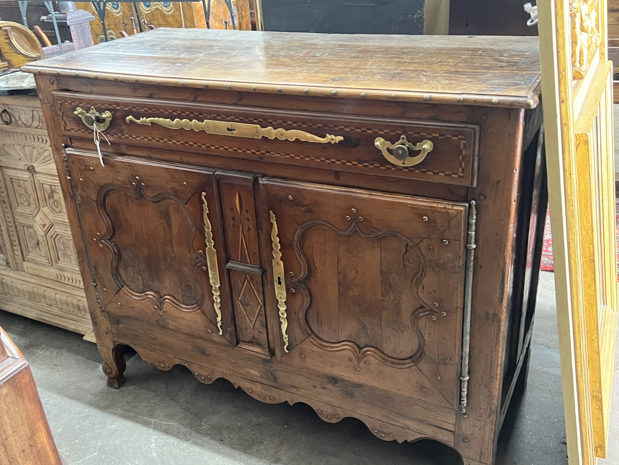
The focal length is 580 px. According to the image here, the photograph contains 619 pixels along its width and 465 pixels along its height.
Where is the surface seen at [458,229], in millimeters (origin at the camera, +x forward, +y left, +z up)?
(1176, -302, 7)

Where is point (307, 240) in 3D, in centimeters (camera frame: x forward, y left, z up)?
(136, 0, -2)

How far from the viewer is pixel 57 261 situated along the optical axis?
208cm

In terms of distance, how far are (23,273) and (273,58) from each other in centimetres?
138

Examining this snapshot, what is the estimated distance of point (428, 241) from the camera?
1216mm

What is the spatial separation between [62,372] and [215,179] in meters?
1.08

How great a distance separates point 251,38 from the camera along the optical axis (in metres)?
1.74

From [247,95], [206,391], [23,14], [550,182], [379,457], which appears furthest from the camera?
[23,14]

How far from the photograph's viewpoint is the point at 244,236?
57.0 inches

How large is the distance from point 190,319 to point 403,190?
30.6 inches

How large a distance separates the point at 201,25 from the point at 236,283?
3.58 metres

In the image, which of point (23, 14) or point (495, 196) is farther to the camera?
point (23, 14)

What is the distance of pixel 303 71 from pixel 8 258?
1.53 m

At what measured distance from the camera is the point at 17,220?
210 cm

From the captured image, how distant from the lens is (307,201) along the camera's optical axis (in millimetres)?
1311

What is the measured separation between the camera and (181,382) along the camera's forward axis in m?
1.97

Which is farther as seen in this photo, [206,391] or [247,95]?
[206,391]

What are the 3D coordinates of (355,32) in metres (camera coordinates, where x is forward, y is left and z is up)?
(1.99, -0.16, 0.69)

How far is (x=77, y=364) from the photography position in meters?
2.07

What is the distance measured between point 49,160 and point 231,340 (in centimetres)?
86

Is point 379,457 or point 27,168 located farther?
point 27,168

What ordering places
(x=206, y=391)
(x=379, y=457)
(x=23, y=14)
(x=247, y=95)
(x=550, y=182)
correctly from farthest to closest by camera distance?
1. (x=23, y=14)
2. (x=206, y=391)
3. (x=379, y=457)
4. (x=247, y=95)
5. (x=550, y=182)

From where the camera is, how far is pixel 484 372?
130 cm
